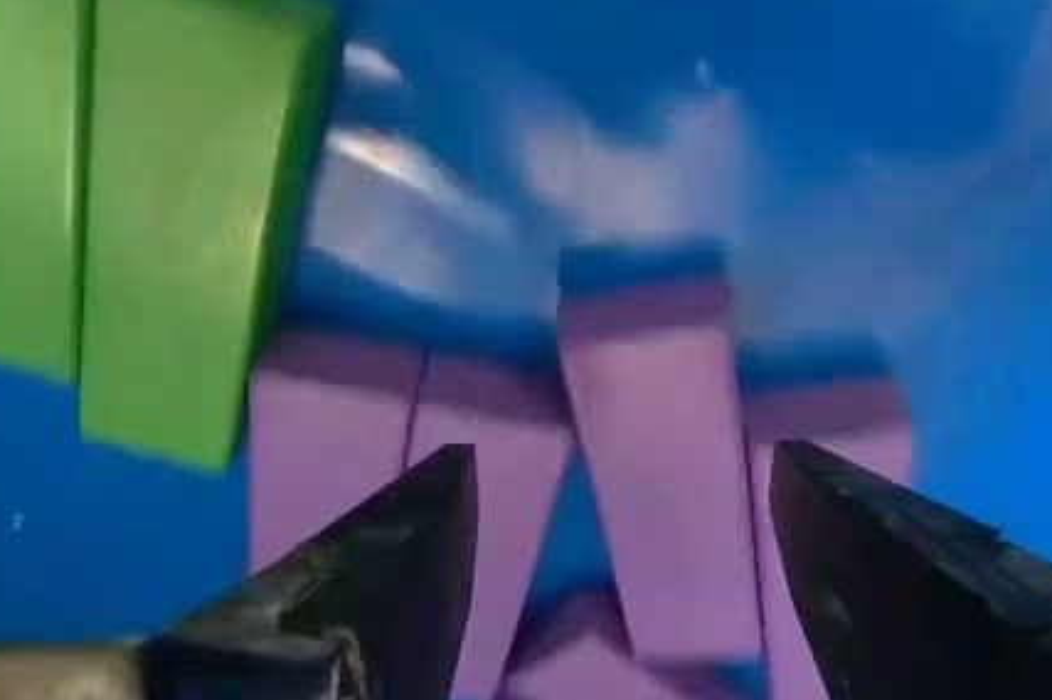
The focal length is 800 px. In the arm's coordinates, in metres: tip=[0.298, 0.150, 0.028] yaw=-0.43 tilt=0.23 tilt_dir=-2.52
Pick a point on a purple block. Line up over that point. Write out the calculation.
Purple block: at (646, 338)
Where the gripper would land: (642, 390)
Gap right in the image ≈ 0.000 m
Gap up in the image ≈ 0.010 m
Image right, in the arm's axes = (cos(yaw), sin(yaw)) = (cos(-0.43), sin(-0.43)) = (0.909, -0.417)
Image up, in the arm's axes = (-sin(yaw), cos(yaw)) = (0.417, 0.909)
Move = gap right * image right + gap up * image up = 0.000 * (0.909, -0.417) + 0.010 * (0.417, 0.909) = (0.004, 0.009) m
Target = tip + move = (0.298, 0.150) + (0.004, 0.009) = (0.302, 0.159) m
Distance to move = sqrt(0.004^2 + 0.009^2) = 0.010 m
Already lined up (within 0.02 m)? 0.010 < 0.02, so yes
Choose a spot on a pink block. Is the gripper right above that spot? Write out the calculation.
Pink block: at (848, 417)
Where the gripper would land: (642, 390)
Gap right in the image ≈ 0.033 m
Gap up in the image ≈ -0.006 m
Image right, in the arm's axes = (cos(yaw), sin(yaw)) = (cos(-0.43), sin(-0.43)) = (0.909, -0.417)
Image up, in the arm's axes = (-sin(yaw), cos(yaw)) = (0.417, 0.909)
Move = gap right * image right + gap up * image up = 0.033 * (0.909, -0.417) + (-0.006) * (0.417, 0.909) = (0.027, -0.019) m
Target = tip + move = (0.298, 0.150) + (0.027, -0.019) = (0.325, 0.131) m
Distance to move = sqrt(0.027^2 + (-0.019)^2) = 0.033 m
Lined up (within 0.02 m)? 0.033 >= 0.02, so no
